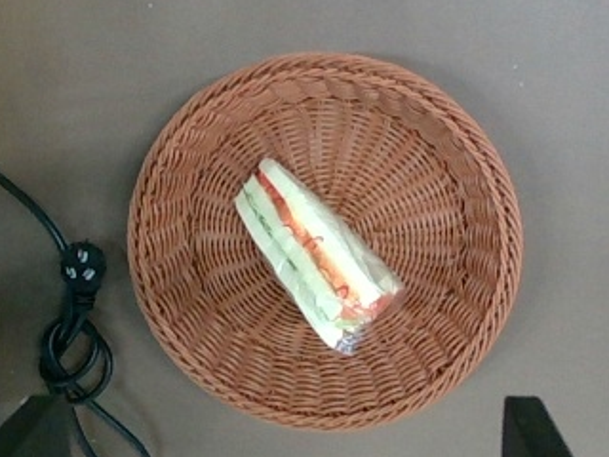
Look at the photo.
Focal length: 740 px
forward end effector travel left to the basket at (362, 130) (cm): 41.3
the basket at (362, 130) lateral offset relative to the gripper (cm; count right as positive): 2.6
